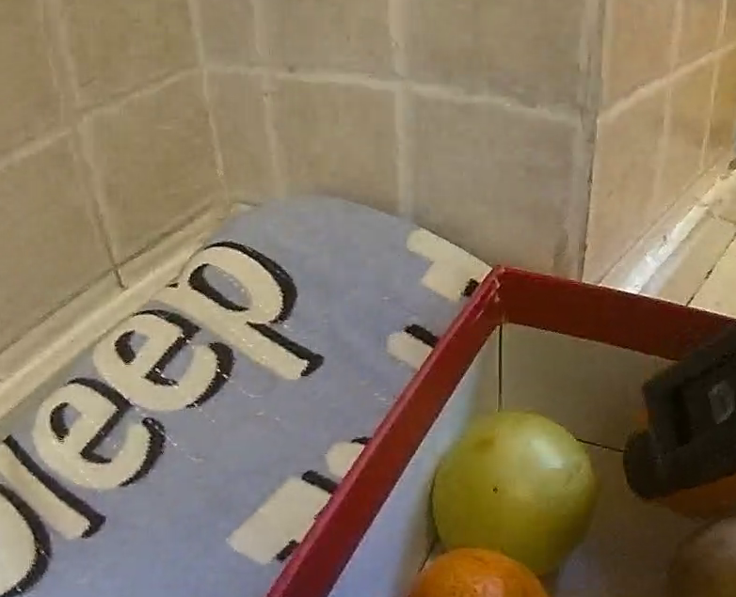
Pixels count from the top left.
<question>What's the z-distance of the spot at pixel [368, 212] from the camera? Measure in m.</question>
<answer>0.285 m.</answer>
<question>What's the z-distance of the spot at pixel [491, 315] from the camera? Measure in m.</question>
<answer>0.216 m.</answer>
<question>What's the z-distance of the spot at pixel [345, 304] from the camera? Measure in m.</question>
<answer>0.270 m.</answer>
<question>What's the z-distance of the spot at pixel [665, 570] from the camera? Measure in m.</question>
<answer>0.184 m.</answer>
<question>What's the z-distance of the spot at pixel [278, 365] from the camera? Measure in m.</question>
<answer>0.263 m.</answer>
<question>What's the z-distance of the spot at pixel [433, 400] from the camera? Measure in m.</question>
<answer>0.187 m.</answer>
